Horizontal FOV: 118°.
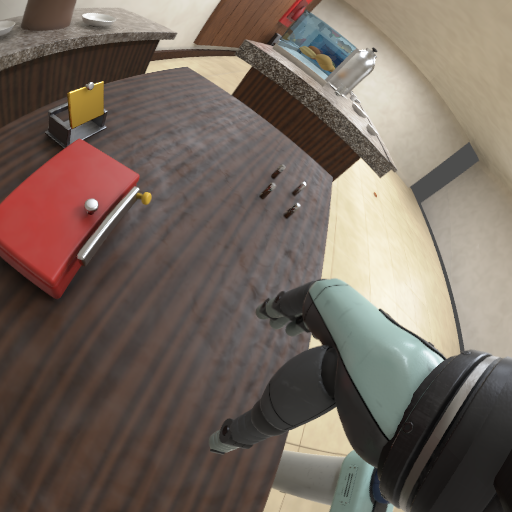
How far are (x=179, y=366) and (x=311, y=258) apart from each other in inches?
16.42

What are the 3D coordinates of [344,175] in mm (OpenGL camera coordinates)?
(1415, 1287, -3668)

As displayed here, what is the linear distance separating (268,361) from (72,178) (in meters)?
0.43

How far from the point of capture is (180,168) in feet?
1.65

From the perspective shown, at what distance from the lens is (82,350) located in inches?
9.80

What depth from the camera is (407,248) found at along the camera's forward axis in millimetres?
4008

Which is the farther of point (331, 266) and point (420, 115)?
point (420, 115)

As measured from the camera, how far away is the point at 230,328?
39.5cm

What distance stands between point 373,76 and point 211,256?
29.516 feet

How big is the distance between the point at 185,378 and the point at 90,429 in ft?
0.51

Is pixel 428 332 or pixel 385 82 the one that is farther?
pixel 385 82

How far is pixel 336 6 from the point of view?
4671mm

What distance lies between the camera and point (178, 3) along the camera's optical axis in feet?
5.51

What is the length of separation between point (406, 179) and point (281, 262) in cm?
991.9

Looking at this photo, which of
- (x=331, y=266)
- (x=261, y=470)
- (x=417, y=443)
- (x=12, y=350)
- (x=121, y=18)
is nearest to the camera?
(x=417, y=443)

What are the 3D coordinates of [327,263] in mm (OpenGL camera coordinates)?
(629, -66, -2129)

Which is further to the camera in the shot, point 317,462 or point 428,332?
point 428,332

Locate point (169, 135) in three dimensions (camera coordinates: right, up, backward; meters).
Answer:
(-0.212, 0.295, -0.536)

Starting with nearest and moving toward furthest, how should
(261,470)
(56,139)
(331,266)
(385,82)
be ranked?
(261,470), (56,139), (331,266), (385,82)

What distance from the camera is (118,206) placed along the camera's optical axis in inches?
11.36

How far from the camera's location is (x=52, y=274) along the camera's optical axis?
21.4cm

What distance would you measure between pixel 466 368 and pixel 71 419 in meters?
0.36

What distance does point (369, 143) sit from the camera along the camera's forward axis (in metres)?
1.28
